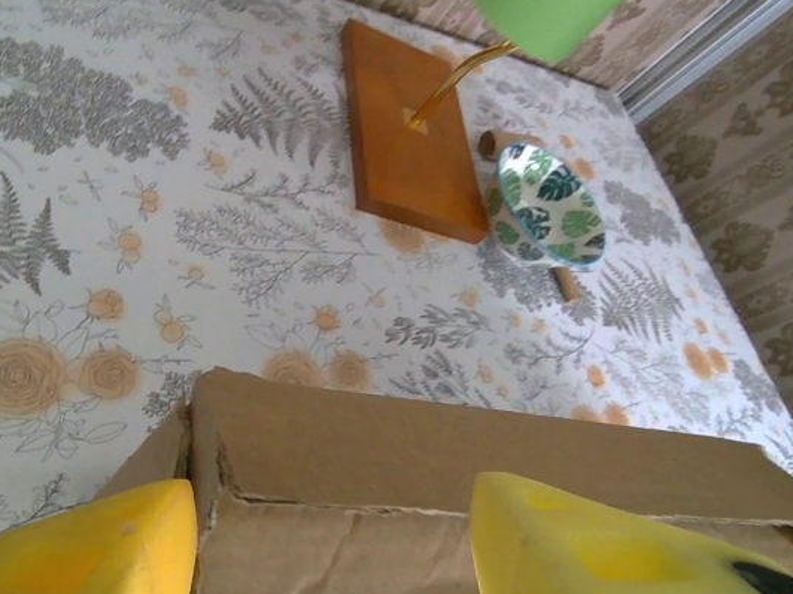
1. my fingertips and the box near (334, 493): how far apart? A rough figure will do.
Looks like 28 millimetres.
